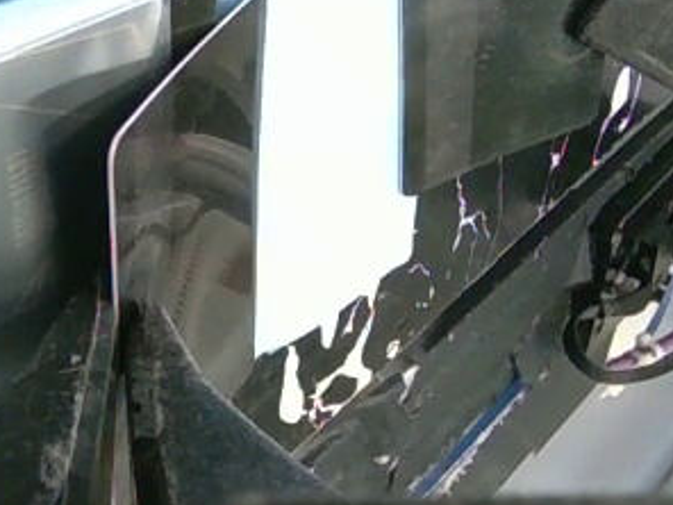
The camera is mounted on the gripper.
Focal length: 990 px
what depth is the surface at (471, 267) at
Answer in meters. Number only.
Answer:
0.305
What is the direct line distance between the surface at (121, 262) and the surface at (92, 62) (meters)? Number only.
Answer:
0.030
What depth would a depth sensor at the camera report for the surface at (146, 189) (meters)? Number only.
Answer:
0.143
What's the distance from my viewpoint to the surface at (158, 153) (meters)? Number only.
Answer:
0.142
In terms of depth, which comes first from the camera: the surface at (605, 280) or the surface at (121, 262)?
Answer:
surface at (121, 262)
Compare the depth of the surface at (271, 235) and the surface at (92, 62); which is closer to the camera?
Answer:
surface at (92, 62)
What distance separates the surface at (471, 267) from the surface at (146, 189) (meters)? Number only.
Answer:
0.176
